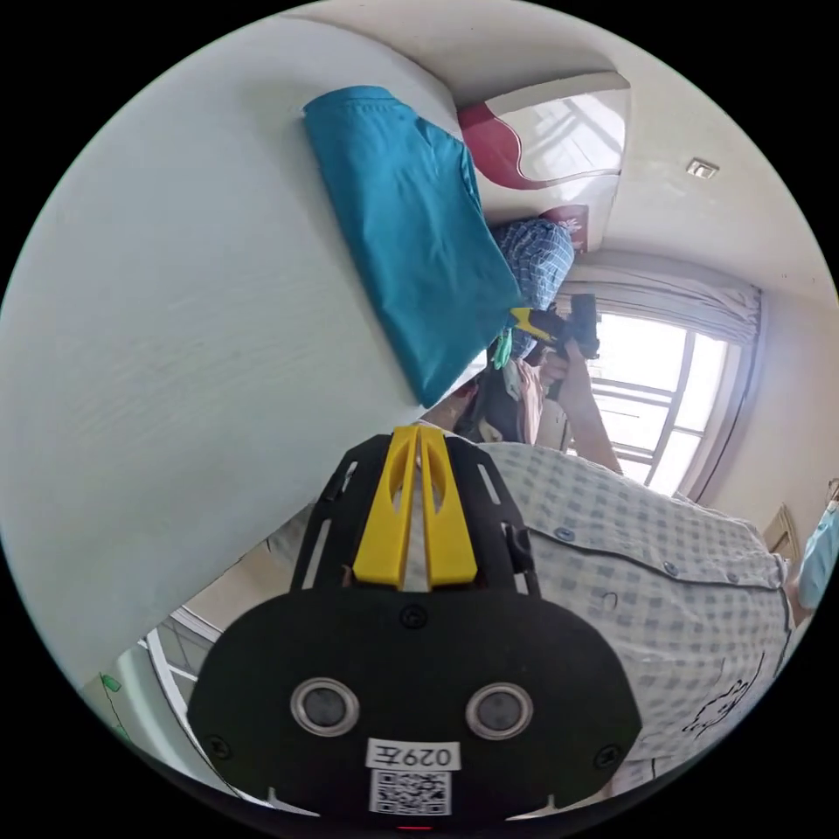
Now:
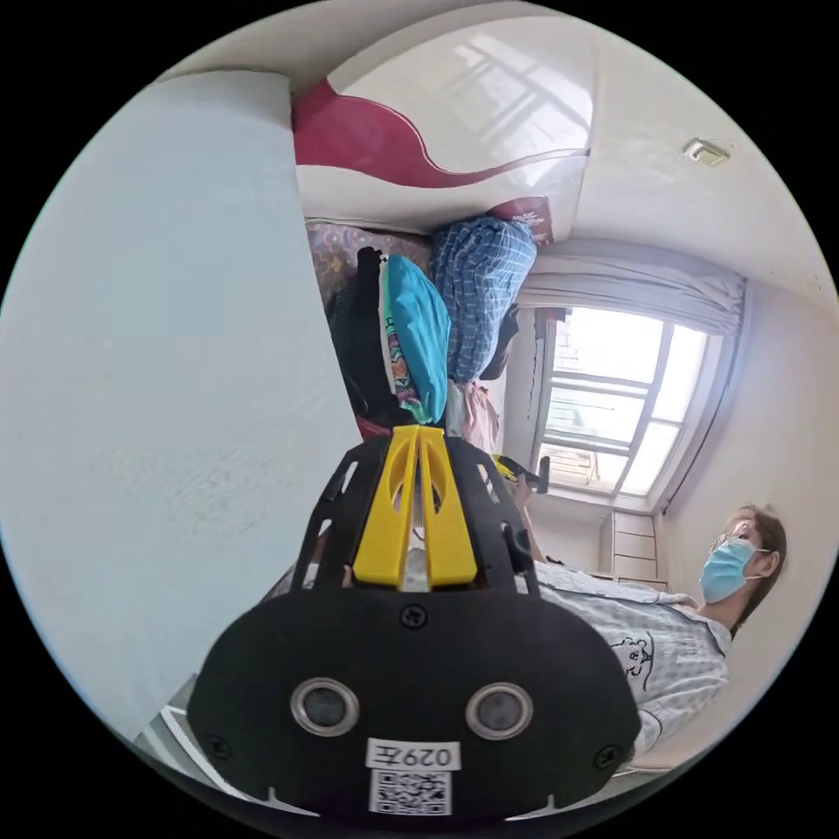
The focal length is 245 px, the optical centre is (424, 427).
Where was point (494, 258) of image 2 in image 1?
[546, 251]
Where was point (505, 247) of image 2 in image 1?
[555, 243]
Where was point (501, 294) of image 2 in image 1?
[547, 285]
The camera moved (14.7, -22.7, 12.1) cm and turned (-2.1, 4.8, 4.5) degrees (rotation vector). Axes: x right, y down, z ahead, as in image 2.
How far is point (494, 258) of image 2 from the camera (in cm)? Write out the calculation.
Match in image 1: (546, 251)
Lens distortion: too large to triangulate
Depth by eye: about 68.7 cm
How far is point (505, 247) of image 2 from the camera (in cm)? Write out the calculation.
Match in image 1: (555, 243)
Lens distortion: too large to triangulate
Depth by eye: about 66.0 cm
